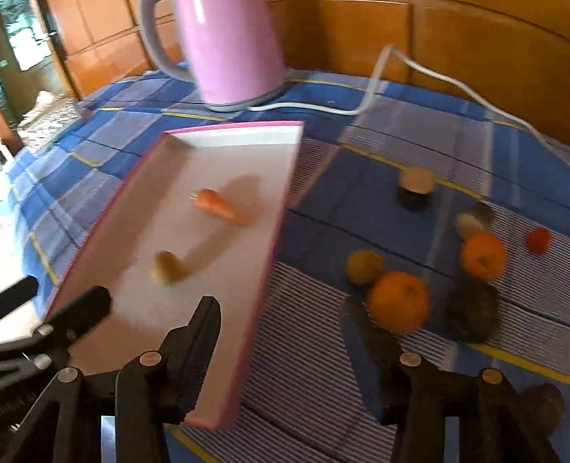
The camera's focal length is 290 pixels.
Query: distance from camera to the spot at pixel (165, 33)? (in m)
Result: Its depth is about 0.609 m.
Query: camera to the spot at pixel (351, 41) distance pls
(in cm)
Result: About 41.5 cm.
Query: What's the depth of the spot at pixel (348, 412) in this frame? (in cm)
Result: Looks like 15.1 cm.
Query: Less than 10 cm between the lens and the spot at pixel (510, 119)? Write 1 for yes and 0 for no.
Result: 0
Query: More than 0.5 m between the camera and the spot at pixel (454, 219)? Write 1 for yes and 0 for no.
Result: 0
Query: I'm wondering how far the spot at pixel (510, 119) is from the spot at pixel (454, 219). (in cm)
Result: approx 22.9 cm
